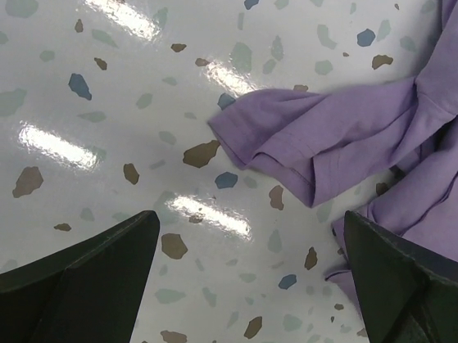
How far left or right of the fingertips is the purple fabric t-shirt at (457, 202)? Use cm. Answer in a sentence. Taken left-right from the claw, the purple fabric t-shirt at (457, 202) is located 16.0 cm to the right.
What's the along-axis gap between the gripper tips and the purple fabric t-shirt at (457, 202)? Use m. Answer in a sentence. Looking down the gripper's axis, the fingertips are behind the purple fabric t-shirt at (457, 202) by 0.064 m.
